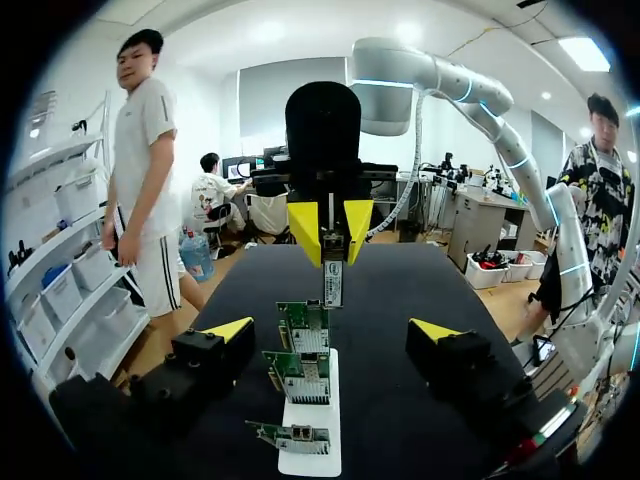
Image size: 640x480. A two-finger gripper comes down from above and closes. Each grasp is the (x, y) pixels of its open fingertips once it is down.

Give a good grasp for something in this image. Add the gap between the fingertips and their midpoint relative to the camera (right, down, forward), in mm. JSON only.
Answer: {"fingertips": [[258, 367], [343, 369]], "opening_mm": 90, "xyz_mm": [-31, 129, 187]}

